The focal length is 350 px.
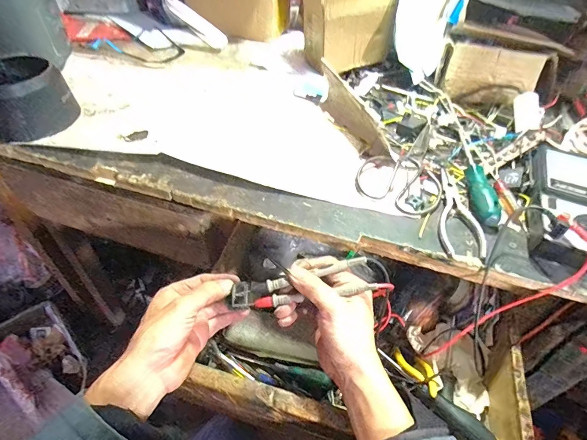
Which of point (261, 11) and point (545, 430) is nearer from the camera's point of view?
point (545, 430)

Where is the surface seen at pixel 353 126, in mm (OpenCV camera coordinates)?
(97, -151, 557)

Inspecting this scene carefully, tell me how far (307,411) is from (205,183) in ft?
0.968

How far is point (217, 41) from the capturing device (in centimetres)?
72.8

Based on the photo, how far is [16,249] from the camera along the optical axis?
1.047 metres

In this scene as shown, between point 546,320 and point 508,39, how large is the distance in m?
0.437

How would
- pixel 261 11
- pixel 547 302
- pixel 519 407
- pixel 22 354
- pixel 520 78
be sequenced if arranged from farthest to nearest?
pixel 22 354
pixel 261 11
pixel 520 78
pixel 547 302
pixel 519 407

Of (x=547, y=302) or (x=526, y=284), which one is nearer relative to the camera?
(x=526, y=284)

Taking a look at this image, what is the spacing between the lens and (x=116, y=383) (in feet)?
1.040

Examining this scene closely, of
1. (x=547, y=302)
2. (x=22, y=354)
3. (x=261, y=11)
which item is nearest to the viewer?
(x=547, y=302)

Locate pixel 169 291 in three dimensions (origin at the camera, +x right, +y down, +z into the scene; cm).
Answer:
(-13.4, 7.8, 37.6)

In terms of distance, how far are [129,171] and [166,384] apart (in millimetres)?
279

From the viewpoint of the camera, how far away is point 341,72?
0.675 meters

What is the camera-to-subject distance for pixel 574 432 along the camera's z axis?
575 mm

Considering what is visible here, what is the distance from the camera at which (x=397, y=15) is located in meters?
0.592

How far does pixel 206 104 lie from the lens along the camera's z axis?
2.069ft

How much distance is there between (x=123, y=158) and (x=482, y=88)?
57.9 cm

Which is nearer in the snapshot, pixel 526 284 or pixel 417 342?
pixel 526 284

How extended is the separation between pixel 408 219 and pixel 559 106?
38.5 cm

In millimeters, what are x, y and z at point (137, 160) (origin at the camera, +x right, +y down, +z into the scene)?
(-217, -83, 485)

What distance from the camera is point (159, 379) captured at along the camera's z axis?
33.6cm

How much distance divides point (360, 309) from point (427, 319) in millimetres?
202

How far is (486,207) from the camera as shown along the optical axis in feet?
1.388
